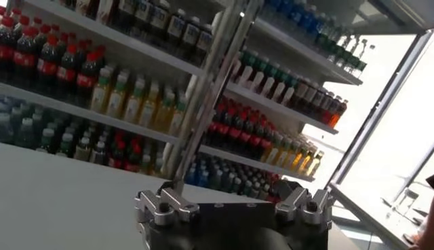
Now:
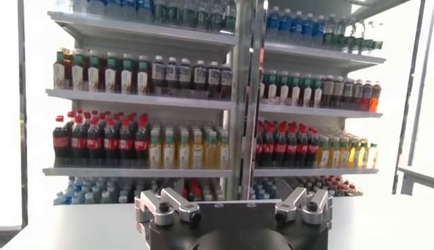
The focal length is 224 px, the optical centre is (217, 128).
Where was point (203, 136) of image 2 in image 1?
[159, 95]
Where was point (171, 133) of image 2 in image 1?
[125, 79]
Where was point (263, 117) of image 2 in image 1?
[228, 96]
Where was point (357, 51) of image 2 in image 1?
[340, 64]
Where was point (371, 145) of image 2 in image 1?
[317, 155]
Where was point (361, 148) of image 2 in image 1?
[307, 156]
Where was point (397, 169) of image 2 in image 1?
[328, 184]
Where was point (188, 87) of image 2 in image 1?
[158, 35]
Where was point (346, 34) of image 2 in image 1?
[338, 43]
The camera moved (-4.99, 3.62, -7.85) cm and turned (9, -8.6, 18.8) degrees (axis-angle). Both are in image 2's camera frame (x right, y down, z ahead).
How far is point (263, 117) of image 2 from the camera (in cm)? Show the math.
Match in image 1: (228, 96)
Lens distortion: small
Corrected for the turn = (228, 96) rotated by (-9, 8.6, -18.8) degrees = (256, 123)
Parallax in x = 256 - 263 = -7 px, too small to triangulate
Depth by eye ~ 156.7 cm
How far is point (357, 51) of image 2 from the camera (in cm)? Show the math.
Match in image 1: (340, 64)
Lens distortion: small
Corrected for the turn = (340, 64) rotated by (-9, 8.6, -18.8) degrees = (356, 53)
Parallax in y = 53 - 51 = 2 px, too small to triangulate
Depth by eye ~ 139.1 cm
